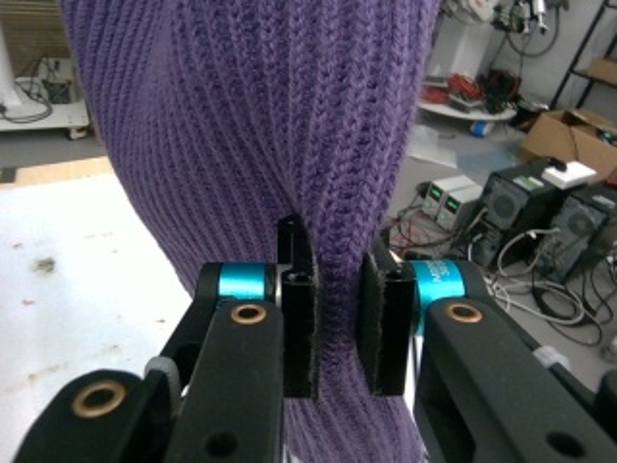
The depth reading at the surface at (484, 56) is 326.5 centimeters.
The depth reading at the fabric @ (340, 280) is 10.0 centimeters.
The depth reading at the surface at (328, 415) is 14.2 centimeters.
